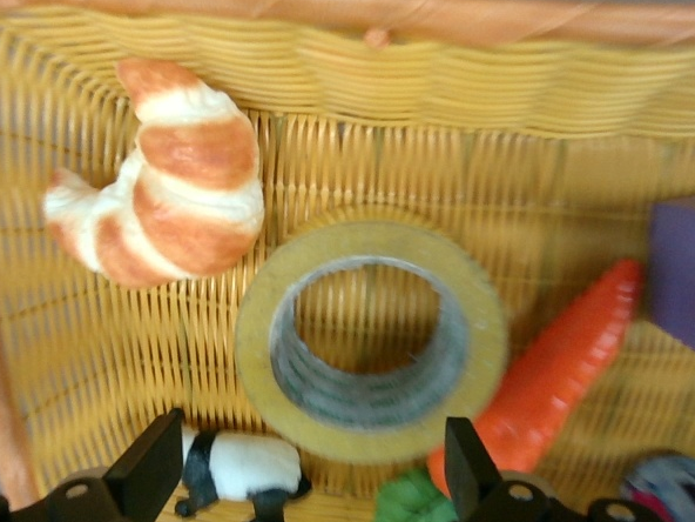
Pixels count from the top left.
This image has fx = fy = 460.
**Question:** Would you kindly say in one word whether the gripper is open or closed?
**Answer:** Open

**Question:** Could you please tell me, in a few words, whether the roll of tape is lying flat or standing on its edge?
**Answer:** Lying flat

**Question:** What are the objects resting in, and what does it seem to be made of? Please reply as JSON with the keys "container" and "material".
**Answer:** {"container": "basket", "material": "woven wicker"}

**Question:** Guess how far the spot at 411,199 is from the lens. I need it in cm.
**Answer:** 22.0 centimeters

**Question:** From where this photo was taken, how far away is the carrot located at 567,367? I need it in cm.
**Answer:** 20.6 centimeters

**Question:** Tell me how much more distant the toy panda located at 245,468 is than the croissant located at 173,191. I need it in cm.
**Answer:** 5.6 centimeters

